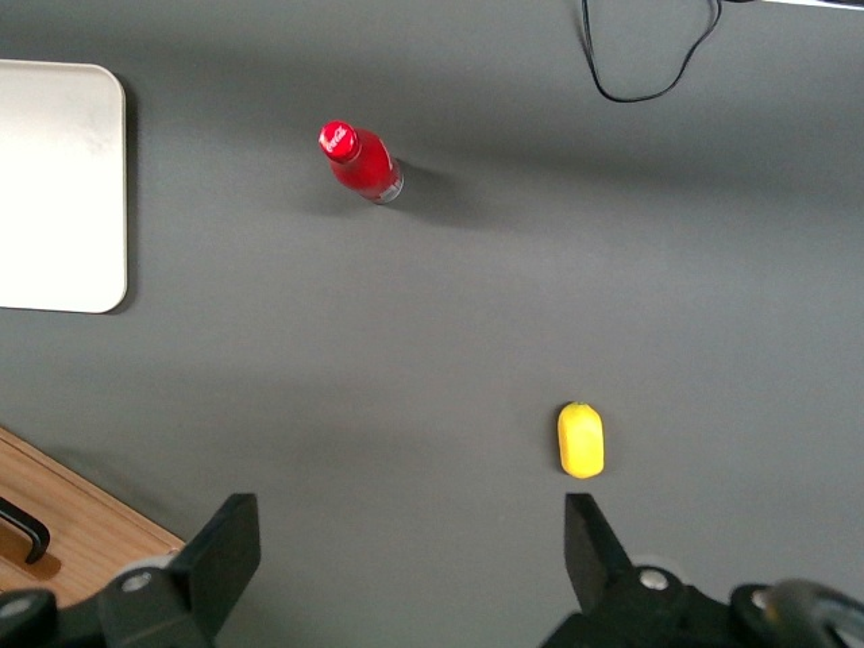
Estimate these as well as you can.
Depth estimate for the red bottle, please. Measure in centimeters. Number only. 40.8
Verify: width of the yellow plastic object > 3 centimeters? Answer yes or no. Yes.
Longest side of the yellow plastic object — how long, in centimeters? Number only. 8.1
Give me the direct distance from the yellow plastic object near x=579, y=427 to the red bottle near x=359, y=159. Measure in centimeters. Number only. 34.2
